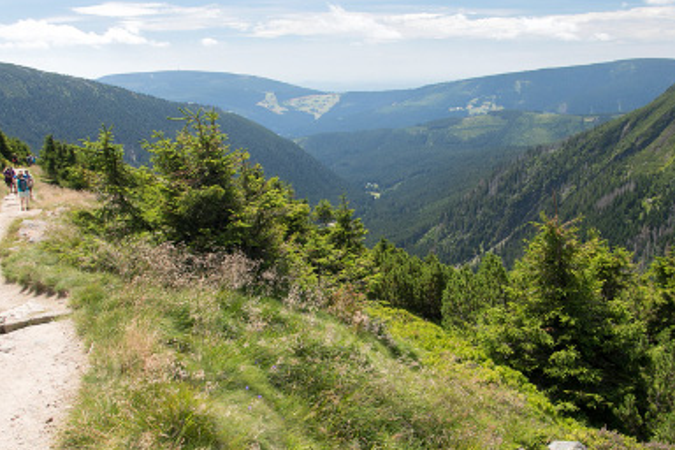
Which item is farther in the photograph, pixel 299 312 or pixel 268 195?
pixel 268 195

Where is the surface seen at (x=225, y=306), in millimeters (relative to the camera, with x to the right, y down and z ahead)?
(-1988, 1518, 8949)

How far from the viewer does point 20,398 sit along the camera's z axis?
6.57 metres

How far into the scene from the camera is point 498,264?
2801cm

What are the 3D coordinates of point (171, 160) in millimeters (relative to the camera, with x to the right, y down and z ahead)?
(-4181, -1640, 12760)

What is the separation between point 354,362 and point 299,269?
17.6 feet

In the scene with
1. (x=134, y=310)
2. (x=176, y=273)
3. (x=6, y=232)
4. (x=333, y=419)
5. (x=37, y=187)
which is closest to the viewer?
(x=333, y=419)

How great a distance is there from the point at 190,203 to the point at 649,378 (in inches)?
593

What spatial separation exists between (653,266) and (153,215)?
24822 mm

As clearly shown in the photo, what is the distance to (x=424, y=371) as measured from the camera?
9732 millimetres

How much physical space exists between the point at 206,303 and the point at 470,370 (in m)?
7.39

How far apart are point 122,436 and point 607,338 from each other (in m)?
14.3

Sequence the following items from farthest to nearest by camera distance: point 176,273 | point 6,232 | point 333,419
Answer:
point 6,232
point 176,273
point 333,419

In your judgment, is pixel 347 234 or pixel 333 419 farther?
pixel 347 234

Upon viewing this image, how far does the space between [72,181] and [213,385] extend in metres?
36.1

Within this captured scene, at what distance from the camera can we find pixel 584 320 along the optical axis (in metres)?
14.1

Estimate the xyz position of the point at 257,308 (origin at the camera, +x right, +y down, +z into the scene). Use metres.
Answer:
(-1.41, 1.55, 8.84)

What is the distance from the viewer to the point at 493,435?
7.91 meters

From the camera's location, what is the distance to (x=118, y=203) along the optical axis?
14.1m

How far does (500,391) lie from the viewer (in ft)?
36.2

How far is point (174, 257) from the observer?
10.5 m

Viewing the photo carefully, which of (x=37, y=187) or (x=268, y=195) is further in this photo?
(x=37, y=187)

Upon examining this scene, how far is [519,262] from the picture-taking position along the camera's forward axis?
615 inches
